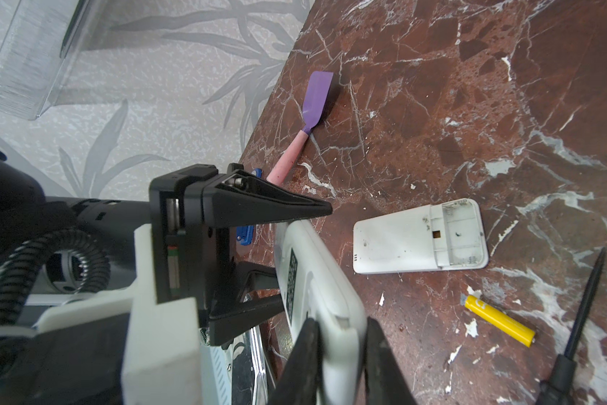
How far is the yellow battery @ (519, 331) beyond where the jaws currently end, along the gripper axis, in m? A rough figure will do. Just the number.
0.04
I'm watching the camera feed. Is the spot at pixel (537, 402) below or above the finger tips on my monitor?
below
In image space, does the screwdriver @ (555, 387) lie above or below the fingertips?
below
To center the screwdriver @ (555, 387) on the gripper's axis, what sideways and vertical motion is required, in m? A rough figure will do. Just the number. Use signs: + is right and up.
0.13, -0.07
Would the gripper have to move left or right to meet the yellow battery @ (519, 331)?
right
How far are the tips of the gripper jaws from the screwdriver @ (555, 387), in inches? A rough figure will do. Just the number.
6
